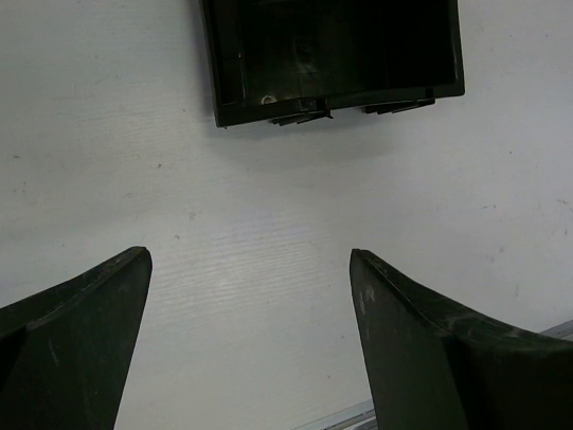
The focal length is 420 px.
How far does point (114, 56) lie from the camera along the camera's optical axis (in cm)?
28.8

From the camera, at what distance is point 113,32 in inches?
11.27

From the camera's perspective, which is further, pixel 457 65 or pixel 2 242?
pixel 457 65

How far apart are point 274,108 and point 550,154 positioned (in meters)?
0.358

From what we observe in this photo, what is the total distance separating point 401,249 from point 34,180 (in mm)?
313

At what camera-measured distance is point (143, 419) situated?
0.314 m

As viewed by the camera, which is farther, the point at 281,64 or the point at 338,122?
the point at 338,122

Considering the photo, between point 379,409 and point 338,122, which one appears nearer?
point 379,409

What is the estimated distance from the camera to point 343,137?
366mm

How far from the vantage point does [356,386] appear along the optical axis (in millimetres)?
390

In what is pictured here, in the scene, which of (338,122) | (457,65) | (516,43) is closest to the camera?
(457,65)

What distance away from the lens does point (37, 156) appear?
0.273 meters

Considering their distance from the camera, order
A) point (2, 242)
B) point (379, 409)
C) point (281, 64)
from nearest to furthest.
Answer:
point (379, 409)
point (2, 242)
point (281, 64)

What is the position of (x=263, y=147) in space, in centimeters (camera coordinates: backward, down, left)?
(-33.8, -5.5, 1.9)

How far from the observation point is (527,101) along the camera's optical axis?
1.479 ft

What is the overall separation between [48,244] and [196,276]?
109mm

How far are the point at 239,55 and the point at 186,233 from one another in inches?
5.36

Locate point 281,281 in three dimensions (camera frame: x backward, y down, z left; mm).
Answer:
(-352, 56, 5)

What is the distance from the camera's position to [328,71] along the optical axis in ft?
1.159

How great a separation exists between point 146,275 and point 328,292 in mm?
246

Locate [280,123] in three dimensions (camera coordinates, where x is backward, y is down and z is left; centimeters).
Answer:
(-31.1, -6.8, 0.5)

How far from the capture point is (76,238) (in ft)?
0.940

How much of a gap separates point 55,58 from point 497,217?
1.409 ft
